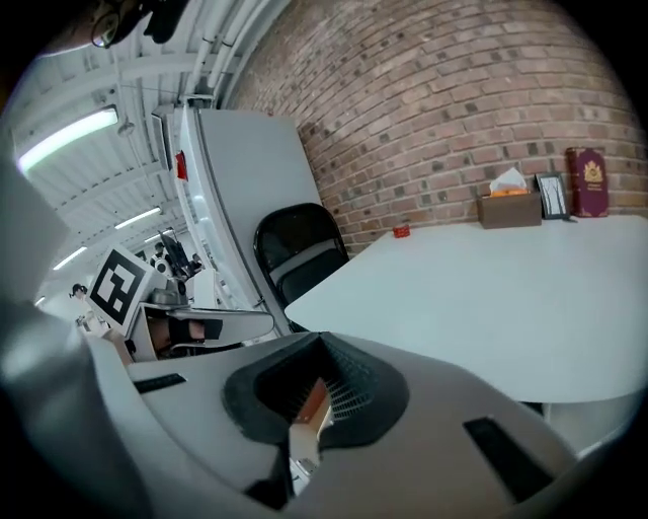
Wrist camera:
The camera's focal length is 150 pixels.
The spot at (247, 178) is how far from the camera? Roughly is fine.
Answer:
~531 millimeters.
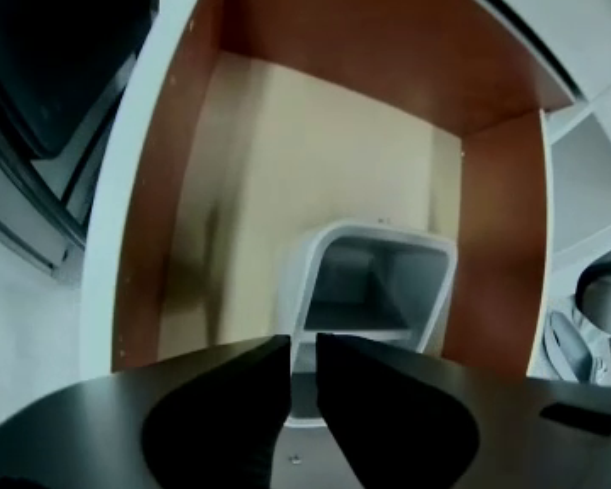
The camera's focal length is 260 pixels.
The white-grey bin at (365, 277) is how far from the camera? Roughly is fine.
Answer:
~211 millimeters.
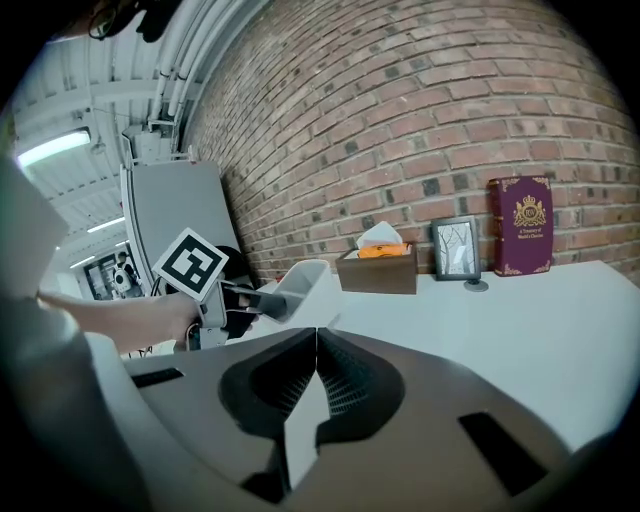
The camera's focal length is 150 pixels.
The bin at (299, 284) is how far from the camera? Roughly is fine.
Answer:
~290 millimeters.
